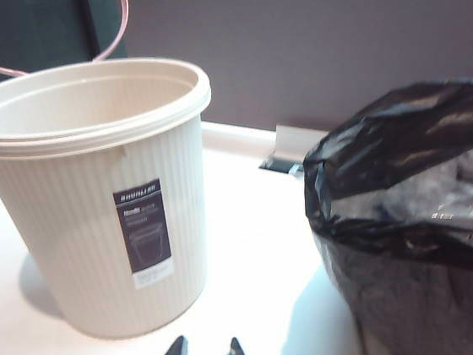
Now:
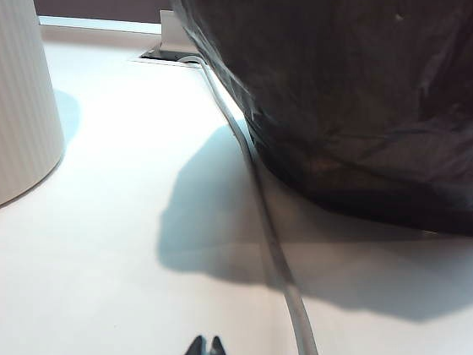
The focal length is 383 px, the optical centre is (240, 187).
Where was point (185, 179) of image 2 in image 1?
[300, 314]
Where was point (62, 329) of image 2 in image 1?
out of view
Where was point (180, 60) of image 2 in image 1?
[289, 172]
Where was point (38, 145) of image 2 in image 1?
[197, 278]
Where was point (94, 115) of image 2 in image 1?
[227, 233]
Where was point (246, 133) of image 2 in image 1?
hidden
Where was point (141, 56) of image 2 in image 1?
[261, 166]
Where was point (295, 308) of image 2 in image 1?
out of view
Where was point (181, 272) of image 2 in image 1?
out of view
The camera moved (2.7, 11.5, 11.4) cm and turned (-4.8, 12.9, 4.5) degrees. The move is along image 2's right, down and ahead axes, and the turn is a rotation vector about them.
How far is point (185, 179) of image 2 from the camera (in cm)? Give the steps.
Same point in image 1: (300, 314)
Lens distortion: small
Corrected for the turn = (300, 314) rotated by (4.8, -12.9, -4.5) degrees = (221, 276)
Disparity in y = 276 - 179 = 97 px
Pixels from centre = 276 - 187 = 89 px
Depth = (focal length * move down - pixels from centre * move ahead) / disparity = (383 * 11.5 - 89 * 11.4) / 97 = (4404.5 - 1014.6) / 97 = 3389.9 / 97 = 34.9 cm
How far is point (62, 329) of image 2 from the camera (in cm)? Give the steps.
Same point in image 1: out of view, so can't triangulate
Estimated depth ≈ 22.7 cm
